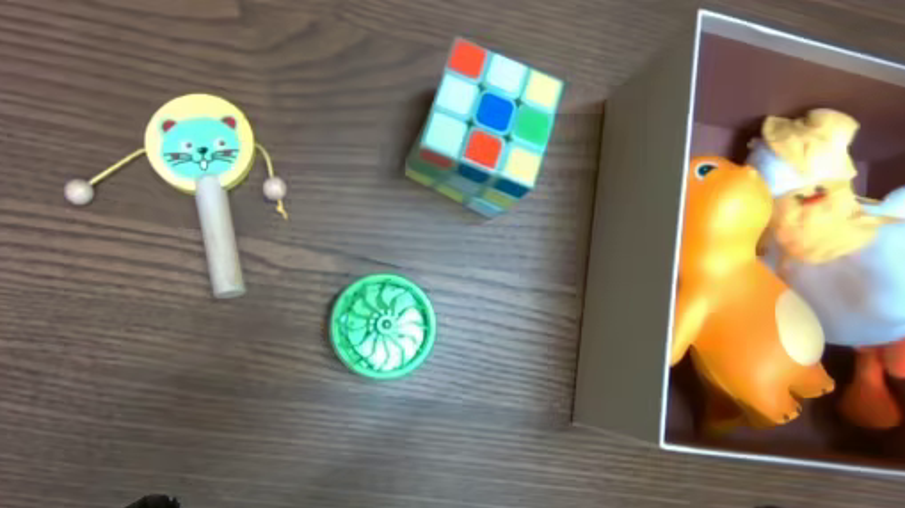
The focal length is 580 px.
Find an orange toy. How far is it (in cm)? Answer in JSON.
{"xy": [749, 327], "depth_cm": 27.9}
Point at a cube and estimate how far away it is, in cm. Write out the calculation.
Pixel: (475, 157)
Endpoints: (459, 202), (515, 61)
Size in pixels = √((515 - 459)² + (202 - 61)²) = 152 px
Physical size ≈ 7.2 cm
Depth = focal length · physical size / size in pixels = 580 · 7.2 / 152 = 27.5 cm
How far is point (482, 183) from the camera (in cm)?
27.8
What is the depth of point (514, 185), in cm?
27.1
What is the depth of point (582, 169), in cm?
33.4
